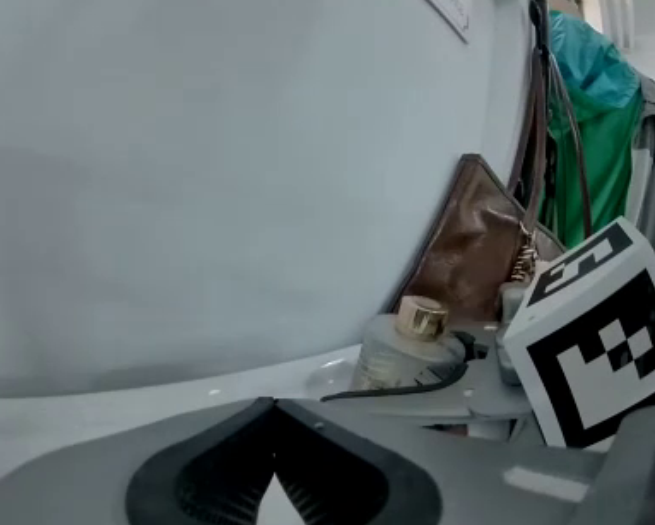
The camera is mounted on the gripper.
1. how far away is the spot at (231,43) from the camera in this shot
11.5 centimeters
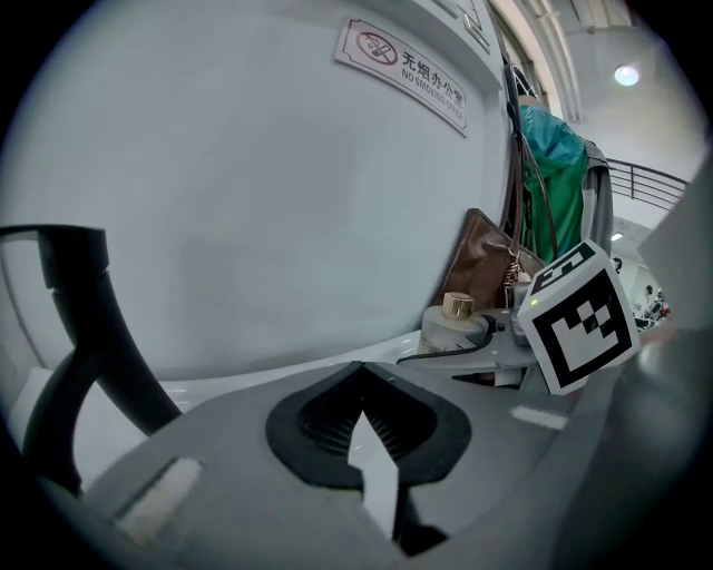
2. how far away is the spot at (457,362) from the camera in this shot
11.8 centimeters
